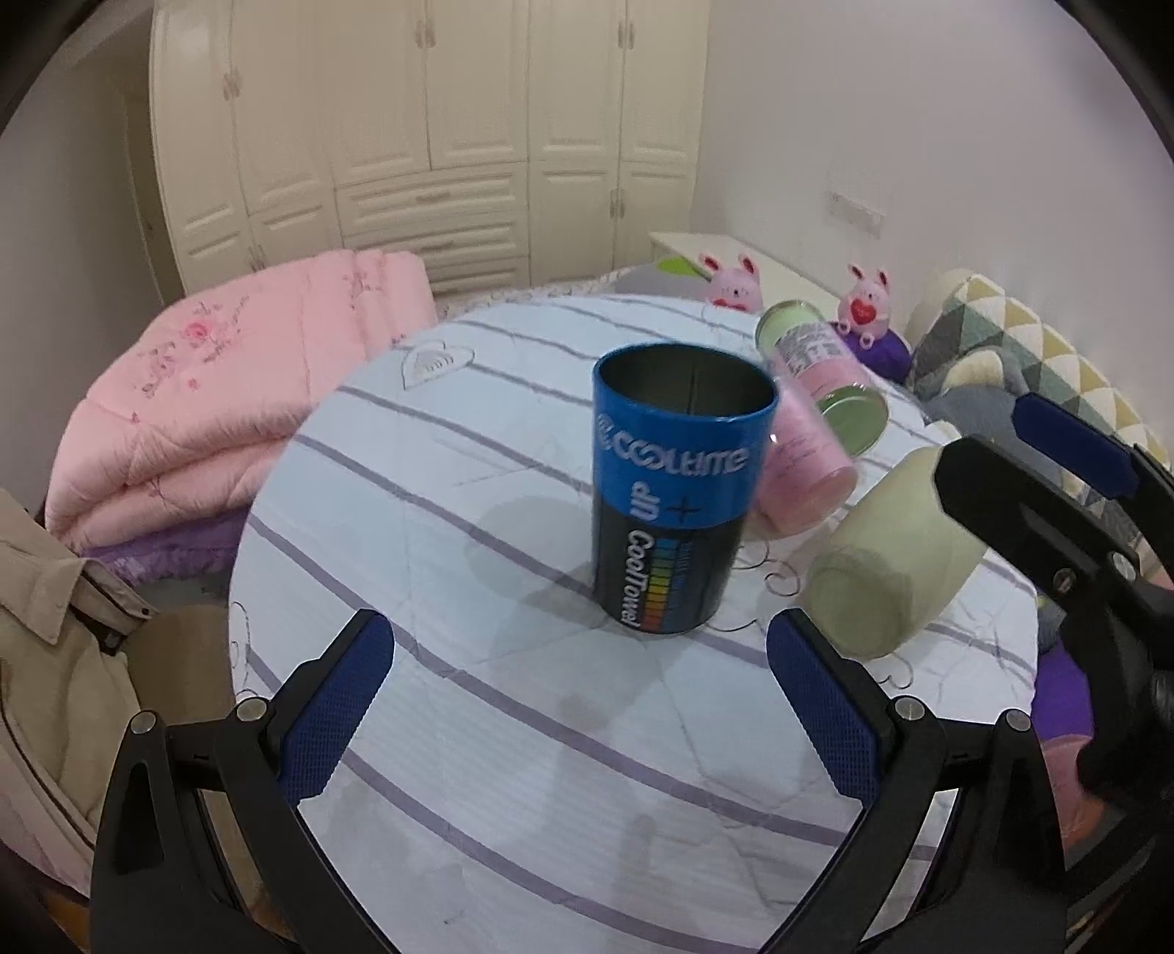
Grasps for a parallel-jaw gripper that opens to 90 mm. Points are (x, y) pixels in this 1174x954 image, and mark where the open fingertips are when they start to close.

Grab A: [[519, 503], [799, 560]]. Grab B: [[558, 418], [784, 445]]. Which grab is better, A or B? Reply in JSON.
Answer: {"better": "B", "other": "slips"}

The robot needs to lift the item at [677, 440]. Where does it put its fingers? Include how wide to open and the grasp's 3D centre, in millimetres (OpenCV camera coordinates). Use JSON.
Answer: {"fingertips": [[561, 424], [788, 478]], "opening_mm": 86, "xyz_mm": [35, -12, 160]}

